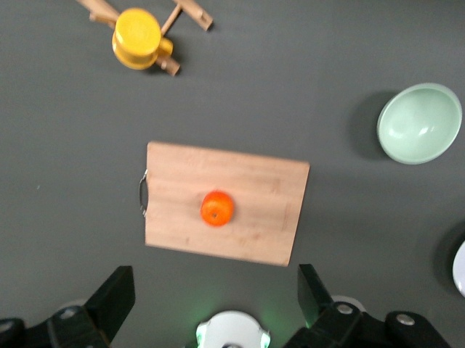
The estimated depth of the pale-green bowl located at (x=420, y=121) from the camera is 51.9 centimeters.
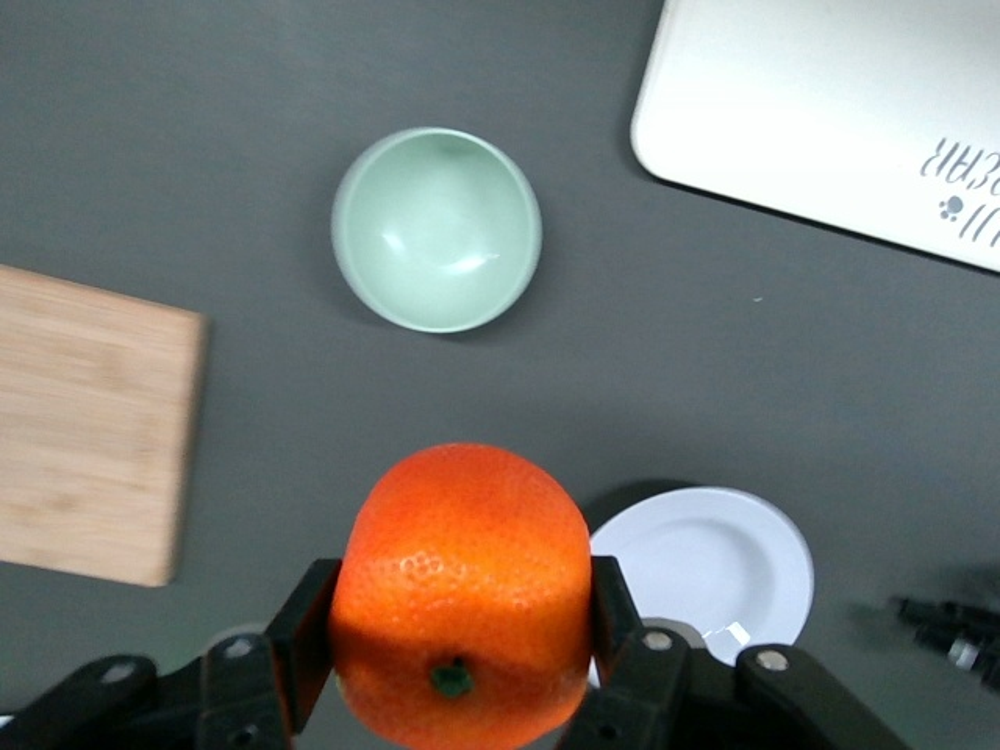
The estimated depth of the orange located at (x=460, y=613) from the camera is 12.1 centimeters.
